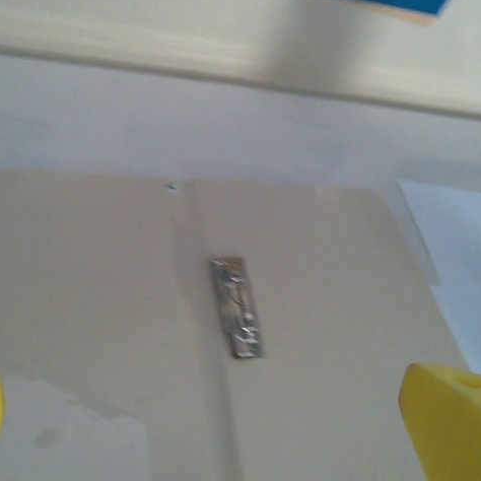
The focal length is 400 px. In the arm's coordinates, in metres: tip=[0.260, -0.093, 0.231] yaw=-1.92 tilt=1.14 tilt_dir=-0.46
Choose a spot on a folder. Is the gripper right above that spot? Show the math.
Folder: pixel (71, 298)
Going straight down, the gripper lands: below the image
Error right in the image ≈ -0.058 m
Error up in the image ≈ 0.137 m
Image right, in the arm's axes = (cos(yaw), sin(yaw)) = (cos(-1.92), sin(-1.92)) = (-0.342, -0.940)
Image up, in the arm's axes = (-sin(yaw), cos(yaw)) = (0.940, -0.342)
Move = error right * image right + error up * image up = -0.058 * (-0.342, -0.940) + 0.137 * (0.940, -0.342) = (0.149, 0.008) m
Goal = tip + move = (0.260, -0.093) + (0.149, 0.008) = (0.409, -0.085) m
Length of the move = sqrt(0.149^2 + 0.008^2) = 0.149 m
Lined up (within 0.02 m)? 0.149 >= 0.02, so no
